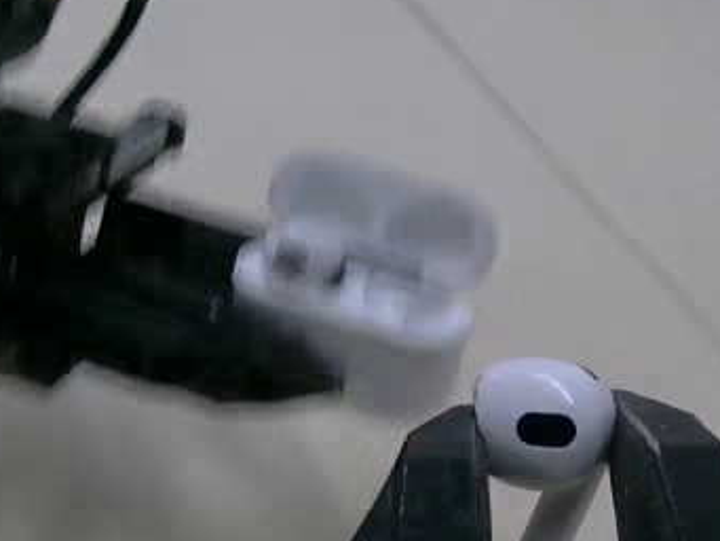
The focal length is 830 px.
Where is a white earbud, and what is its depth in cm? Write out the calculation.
Location: (543, 413)
Edges: (499, 479), (607, 450)
Span in the image = √((607 - 499)² + (479 - 450)²) = 112 px
Physical span ≈ 1.3 cm
Depth = focal length · physical span / span in the image = 830 · 1.3 / 112 = 9.6 cm
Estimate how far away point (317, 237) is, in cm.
17.0
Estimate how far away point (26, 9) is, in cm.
17.0
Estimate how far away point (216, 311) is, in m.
0.177
